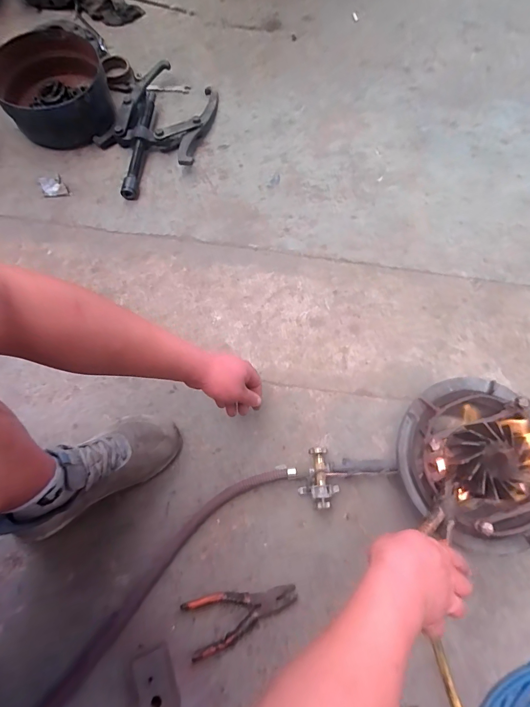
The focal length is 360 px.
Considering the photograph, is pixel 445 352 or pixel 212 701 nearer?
pixel 212 701

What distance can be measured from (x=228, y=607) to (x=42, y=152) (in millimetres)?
1116

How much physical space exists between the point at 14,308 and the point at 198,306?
1.510 feet

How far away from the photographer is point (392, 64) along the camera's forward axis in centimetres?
102.6

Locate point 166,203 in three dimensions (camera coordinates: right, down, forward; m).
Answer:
(-0.240, -0.367, 0.893)

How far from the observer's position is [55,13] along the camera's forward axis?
111.5 cm

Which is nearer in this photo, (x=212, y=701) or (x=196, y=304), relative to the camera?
(x=212, y=701)

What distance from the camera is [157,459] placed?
0.645 meters

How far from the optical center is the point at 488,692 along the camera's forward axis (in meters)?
0.599

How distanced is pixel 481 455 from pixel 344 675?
1.202 feet

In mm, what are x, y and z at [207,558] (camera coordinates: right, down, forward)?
(-102, 362, 644)

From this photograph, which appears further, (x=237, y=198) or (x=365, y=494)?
(x=237, y=198)

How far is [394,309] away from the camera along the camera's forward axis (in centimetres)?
81.1

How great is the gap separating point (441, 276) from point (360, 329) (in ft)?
0.809

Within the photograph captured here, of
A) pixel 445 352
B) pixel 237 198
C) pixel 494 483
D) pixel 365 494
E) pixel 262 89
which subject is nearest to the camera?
pixel 494 483

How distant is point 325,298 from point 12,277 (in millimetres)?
600

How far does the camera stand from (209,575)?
25.05 inches

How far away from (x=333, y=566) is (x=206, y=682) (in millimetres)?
269

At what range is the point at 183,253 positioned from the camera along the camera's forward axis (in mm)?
846

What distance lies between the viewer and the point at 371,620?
33.2cm

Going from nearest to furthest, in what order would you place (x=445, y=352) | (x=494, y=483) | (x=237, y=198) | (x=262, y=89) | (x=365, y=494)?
(x=494, y=483), (x=365, y=494), (x=445, y=352), (x=237, y=198), (x=262, y=89)

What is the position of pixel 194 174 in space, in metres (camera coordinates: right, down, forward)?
(-0.176, -0.448, 0.915)

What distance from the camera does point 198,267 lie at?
83.2cm
